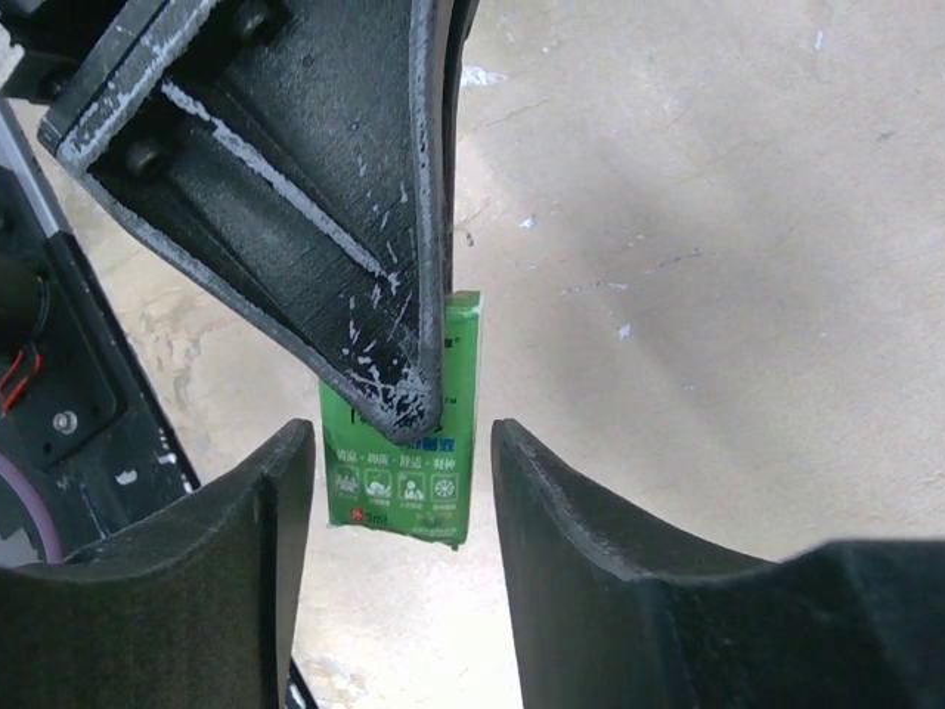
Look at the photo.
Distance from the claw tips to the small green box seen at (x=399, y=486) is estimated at 0.014 metres.
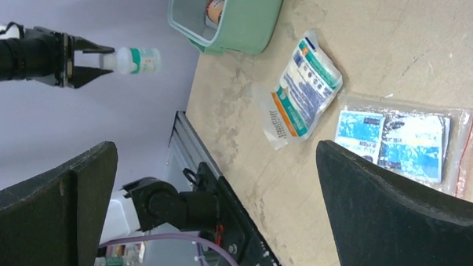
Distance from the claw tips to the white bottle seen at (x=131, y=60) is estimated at 0.438 metres.
